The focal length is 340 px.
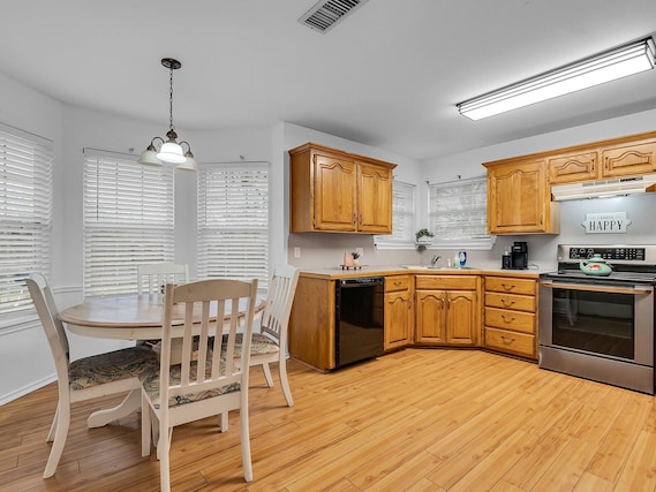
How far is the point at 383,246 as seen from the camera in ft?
15.9

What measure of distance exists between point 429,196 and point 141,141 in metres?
3.97

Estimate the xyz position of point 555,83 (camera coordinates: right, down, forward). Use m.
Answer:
(1.81, -1.30, 2.83)

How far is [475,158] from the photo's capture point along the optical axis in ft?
15.7

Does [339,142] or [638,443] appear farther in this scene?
[339,142]

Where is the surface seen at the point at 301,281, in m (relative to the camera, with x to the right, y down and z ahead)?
(-0.29, 0.37, 3.60)

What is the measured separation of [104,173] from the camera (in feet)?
11.2

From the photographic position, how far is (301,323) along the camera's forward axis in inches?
141

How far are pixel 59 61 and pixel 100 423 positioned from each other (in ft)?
8.58

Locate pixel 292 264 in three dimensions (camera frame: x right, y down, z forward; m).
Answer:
(-0.40, 0.20, 3.78)

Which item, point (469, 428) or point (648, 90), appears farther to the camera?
point (648, 90)

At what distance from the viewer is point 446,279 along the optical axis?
409 cm

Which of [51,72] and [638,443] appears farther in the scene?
[51,72]

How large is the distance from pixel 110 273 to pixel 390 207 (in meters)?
3.25

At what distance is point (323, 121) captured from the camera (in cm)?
376

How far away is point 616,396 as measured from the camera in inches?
113

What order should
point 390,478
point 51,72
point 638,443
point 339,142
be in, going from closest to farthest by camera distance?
1. point 390,478
2. point 638,443
3. point 51,72
4. point 339,142

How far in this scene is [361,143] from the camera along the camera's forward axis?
179 inches

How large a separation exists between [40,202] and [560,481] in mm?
4285

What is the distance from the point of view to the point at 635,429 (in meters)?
2.36

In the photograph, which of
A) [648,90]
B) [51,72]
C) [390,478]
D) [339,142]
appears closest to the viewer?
[390,478]

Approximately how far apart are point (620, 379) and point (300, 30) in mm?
3780

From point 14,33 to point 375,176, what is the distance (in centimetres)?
334
